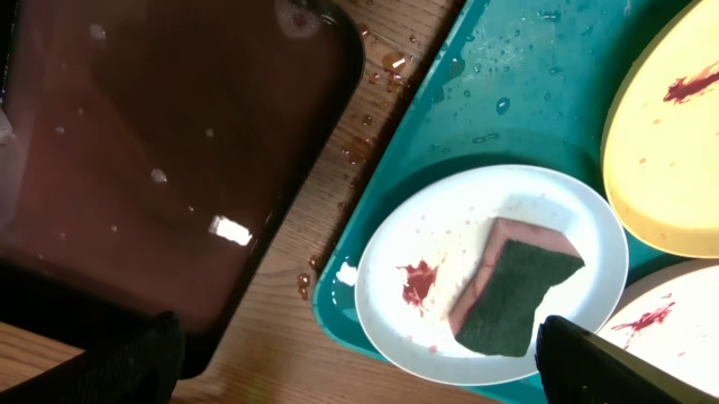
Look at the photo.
1. If the dark maroon tray near (x=175, y=100) were slid sideways to the farther side edge of the photo, which edge would it reach, right or left?
A. right
B. left
A
2. To slide the dark maroon tray near (x=175, y=100) away from the centre of the photo, which side of it should I push, right or left?
A. right
B. left
A
3. Sliding the camera sideways to get the yellow-green plate near (x=660, y=156) out of the shot quickest, which way should it move, right or left?
A. left
B. right
A
